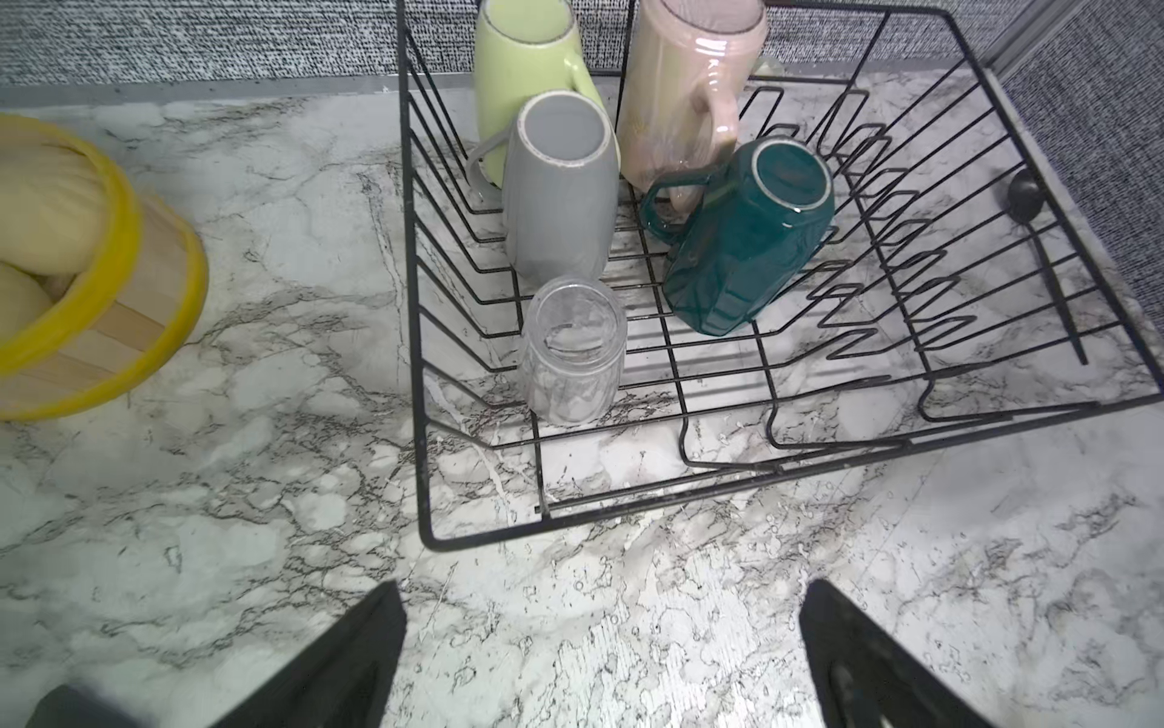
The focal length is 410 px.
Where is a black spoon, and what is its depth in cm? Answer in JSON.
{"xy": [1024, 193], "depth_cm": 45.1}
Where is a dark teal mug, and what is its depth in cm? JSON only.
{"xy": [749, 236], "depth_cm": 23.0}
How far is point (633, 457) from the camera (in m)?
0.301
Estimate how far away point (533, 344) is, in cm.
21.4
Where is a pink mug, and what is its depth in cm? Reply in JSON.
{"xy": [697, 47], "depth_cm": 24.1}
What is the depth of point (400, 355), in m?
0.296
